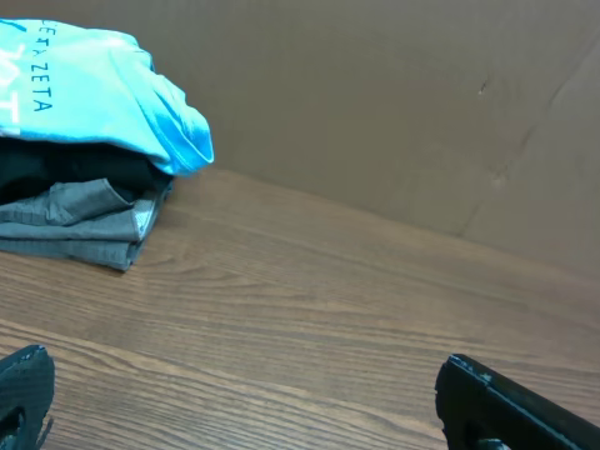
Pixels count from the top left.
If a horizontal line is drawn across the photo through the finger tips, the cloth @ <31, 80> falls above it.
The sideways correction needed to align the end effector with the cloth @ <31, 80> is 18.4 centimeters to the left.
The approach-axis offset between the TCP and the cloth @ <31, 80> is 29.1 centimeters.
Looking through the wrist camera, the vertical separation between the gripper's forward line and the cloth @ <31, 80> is 3.2 centimeters up.
